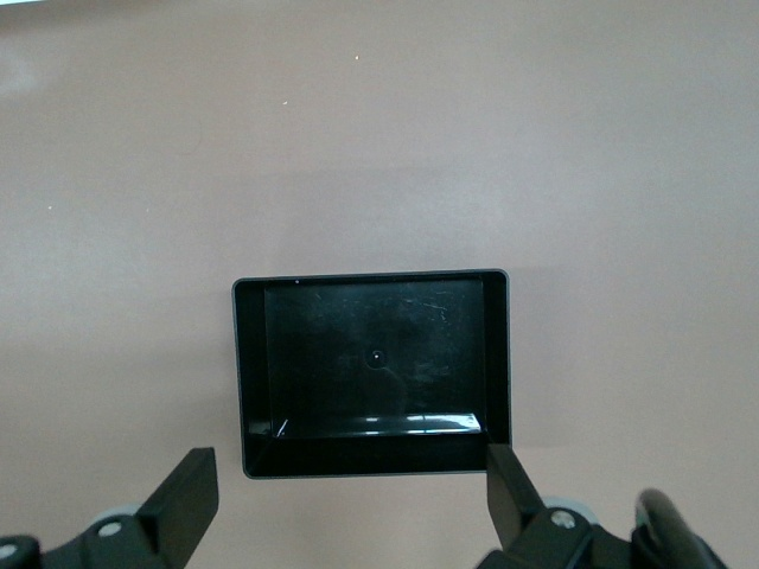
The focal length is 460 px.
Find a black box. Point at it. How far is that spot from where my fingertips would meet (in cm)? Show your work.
Where the fingertips would meet: at (352, 453), depth ~ 16.4 cm
Black box: at (368, 281), depth ~ 60.7 cm
Forward = object depth - fingertip depth = 60.7 - 16.4 = 44.3 cm
Right of the fingertips ~ -0.8 cm
Down from the fingertips ~ -6.6 cm
Straight-line distance = sqrt(forward**2 + right**2 + down**2) = sqrt(44.3**2 + (-0.8)**2 + (-6.6)**2) = 44.8 cm
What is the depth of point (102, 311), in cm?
64.5
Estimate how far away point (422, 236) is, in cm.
62.6
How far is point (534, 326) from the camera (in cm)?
62.9
